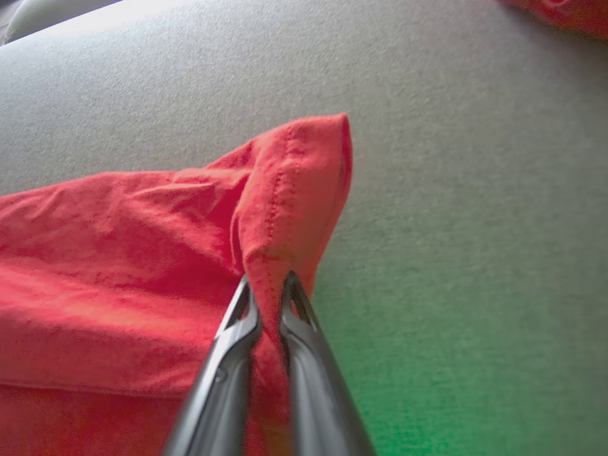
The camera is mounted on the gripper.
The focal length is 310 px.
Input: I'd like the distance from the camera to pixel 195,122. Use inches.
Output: Around 6.1in.
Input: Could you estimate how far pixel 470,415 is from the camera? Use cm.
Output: Around 9.1cm.
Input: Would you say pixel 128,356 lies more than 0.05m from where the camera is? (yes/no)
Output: Yes.
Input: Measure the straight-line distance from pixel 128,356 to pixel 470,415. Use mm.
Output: Around 104mm.
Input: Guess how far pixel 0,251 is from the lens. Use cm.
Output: Around 11.9cm.
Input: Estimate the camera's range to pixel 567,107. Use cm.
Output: Around 13.9cm.
